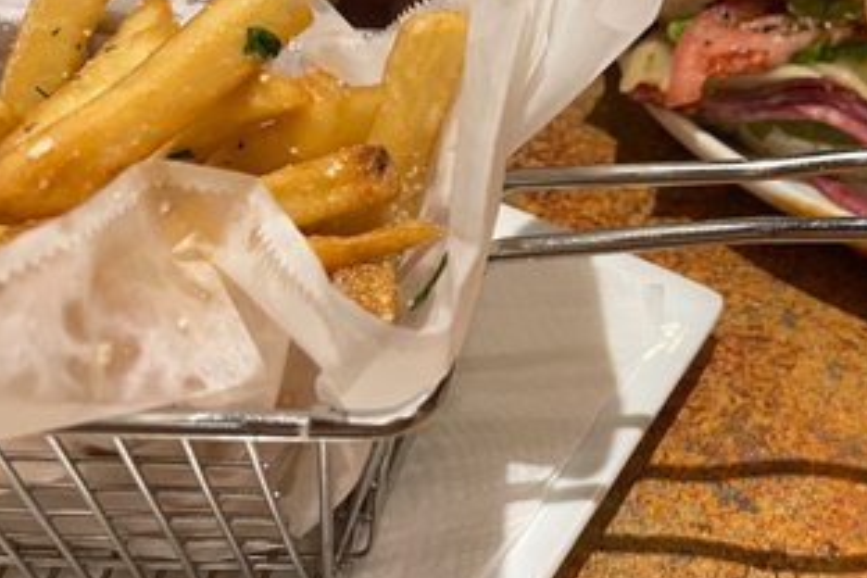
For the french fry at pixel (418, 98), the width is 0.6 inches.
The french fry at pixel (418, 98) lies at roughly 17.5 inches from the camera.
